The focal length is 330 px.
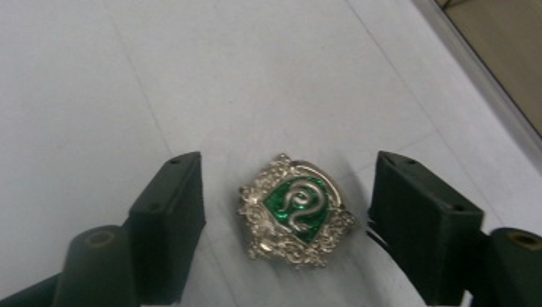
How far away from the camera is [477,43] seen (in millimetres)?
136

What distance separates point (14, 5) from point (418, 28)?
16.4 centimetres

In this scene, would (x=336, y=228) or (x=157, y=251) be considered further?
(x=336, y=228)

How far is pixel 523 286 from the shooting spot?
5.3cm

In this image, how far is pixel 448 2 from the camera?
139mm

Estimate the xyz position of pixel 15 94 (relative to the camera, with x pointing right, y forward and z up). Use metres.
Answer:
(-0.093, 0.116, 0.021)

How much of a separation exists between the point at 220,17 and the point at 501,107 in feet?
0.382

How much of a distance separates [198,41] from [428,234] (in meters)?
0.105

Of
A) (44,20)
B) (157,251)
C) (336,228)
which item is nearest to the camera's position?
(157,251)

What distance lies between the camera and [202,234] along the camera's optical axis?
0.107 metres

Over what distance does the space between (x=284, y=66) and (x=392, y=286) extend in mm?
87

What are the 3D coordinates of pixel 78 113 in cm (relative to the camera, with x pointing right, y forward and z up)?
(-6.9, 11.6, 1.4)

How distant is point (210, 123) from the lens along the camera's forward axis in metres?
0.119

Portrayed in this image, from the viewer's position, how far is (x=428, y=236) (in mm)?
71

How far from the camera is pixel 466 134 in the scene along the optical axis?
12.6 centimetres

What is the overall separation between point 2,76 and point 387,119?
0.144 metres

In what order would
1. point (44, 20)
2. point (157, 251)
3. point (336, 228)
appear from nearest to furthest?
point (157, 251) < point (336, 228) < point (44, 20)

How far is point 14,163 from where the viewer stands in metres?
0.108

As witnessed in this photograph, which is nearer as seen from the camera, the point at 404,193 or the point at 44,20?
the point at 404,193

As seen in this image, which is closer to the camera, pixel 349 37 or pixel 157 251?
pixel 157 251

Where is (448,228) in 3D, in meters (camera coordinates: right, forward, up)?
(0.035, 0.066, -0.015)

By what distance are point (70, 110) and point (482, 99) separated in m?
0.156

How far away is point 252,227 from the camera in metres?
0.097
